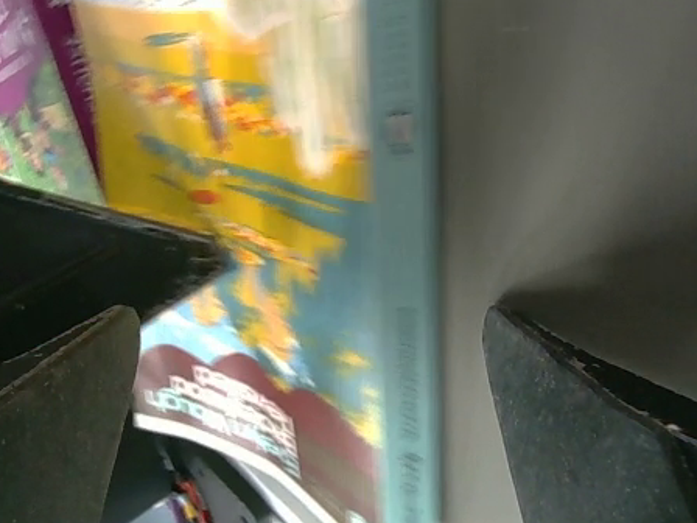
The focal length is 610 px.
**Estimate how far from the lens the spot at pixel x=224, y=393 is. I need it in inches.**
9.0 inches

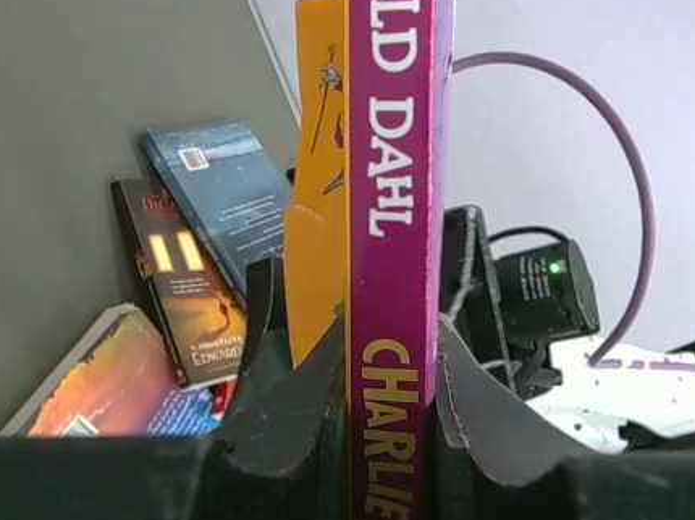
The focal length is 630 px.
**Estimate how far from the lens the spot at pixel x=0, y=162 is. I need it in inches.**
19.8 inches

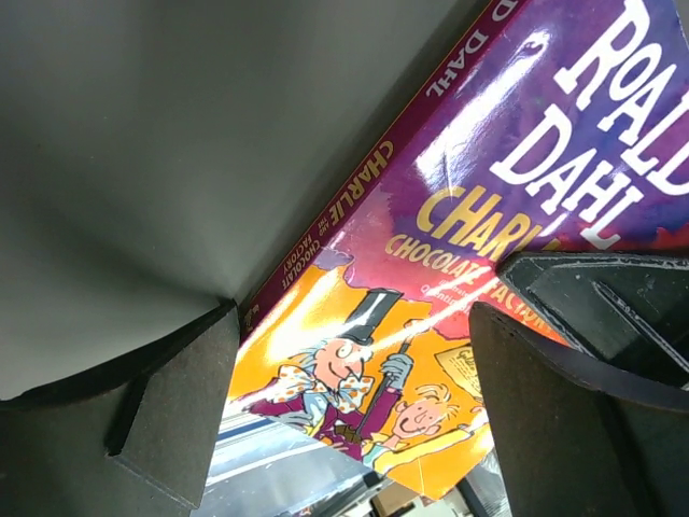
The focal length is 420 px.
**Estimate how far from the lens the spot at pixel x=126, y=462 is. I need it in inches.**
3.0 inches

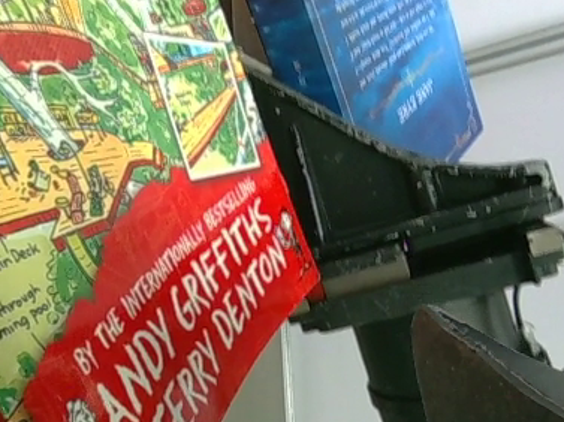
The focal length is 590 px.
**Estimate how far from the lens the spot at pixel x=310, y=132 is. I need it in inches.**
8.3 inches

